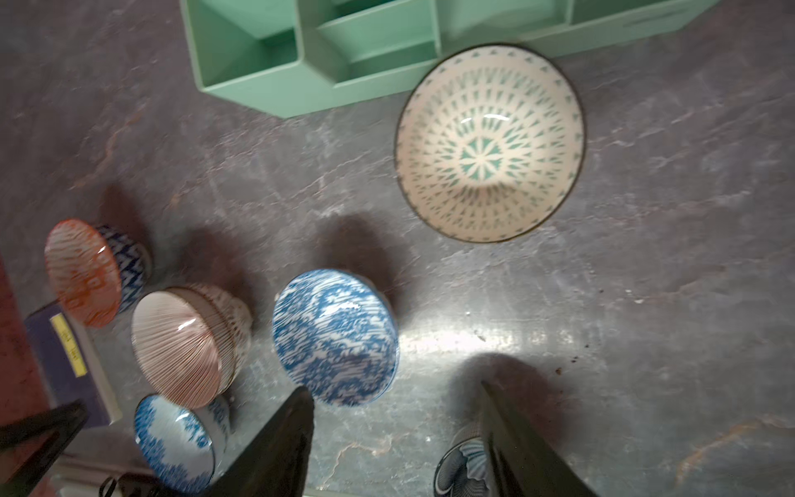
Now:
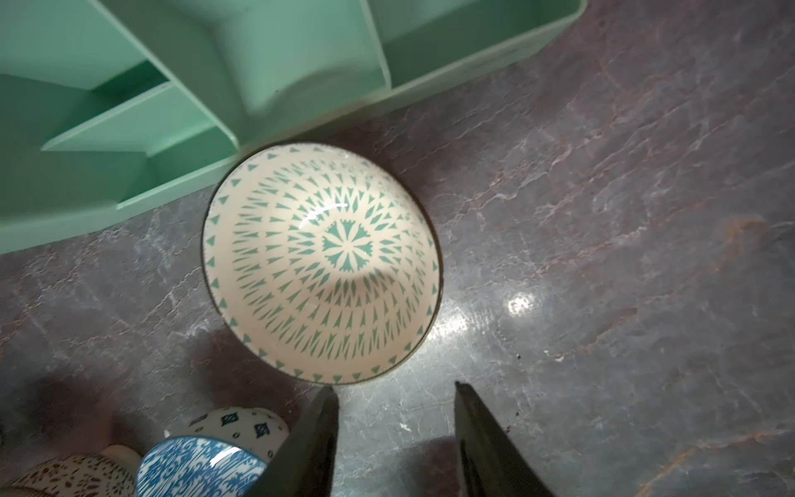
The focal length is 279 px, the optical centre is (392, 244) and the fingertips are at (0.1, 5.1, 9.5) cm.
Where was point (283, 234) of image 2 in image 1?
[436, 136]
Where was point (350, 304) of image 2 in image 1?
[473, 204]
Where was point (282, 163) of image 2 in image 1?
[475, 65]
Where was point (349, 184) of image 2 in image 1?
[502, 104]
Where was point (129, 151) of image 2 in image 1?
[344, 54]
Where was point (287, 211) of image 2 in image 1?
[446, 118]
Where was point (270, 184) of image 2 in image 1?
[454, 85]
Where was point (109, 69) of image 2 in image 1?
out of view
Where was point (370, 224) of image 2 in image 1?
[506, 143]
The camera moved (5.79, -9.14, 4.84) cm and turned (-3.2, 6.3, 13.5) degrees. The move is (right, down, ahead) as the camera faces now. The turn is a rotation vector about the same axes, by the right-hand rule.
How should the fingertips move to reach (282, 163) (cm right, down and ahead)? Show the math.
Match in image 1: (475, 65)
Lens distortion: small, but non-square pixels can throw off triangulation
Depth by eye ≈ 13.1 cm
Right of the camera ≈ -5.2 cm
Down from the camera ≈ -3.5 cm
Offset = (right, down, depth) - fingertips = (-5.2, -3.5, 13.1) - (0.1, 5.1, 9.5) = (-5.3, -8.6, 3.6) cm
Between the fingers? no
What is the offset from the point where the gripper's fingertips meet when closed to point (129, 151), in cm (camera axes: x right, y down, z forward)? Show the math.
Match in image 1: (344, 54)
Lens distortion: small
With the camera's turn undone = (344, 54) rotated by (3.2, -6.3, -13.5) degrees = (260, 45)
Shift in x = 260 - 129 = 131 px
Pixels from centre = 260 - 392 = -132 px
Depth = (focal length * move right - pixels from centre * move ahead) / shift = (279 * 5.79 - (-132) * 4.84) / 131 = (1615.41 - (-638.88)) / 131 = 2254.29 / 131 = 17.2 cm
Right of the camera ≈ -16.2 cm
Down from the camera ≈ -5.4 cm
Offset = (right, down, depth) - fingertips = (-16.2, -5.4, 17.2) - (0.1, 5.1, 9.5) = (-16.3, -10.5, 7.7) cm
Between the fingers? no
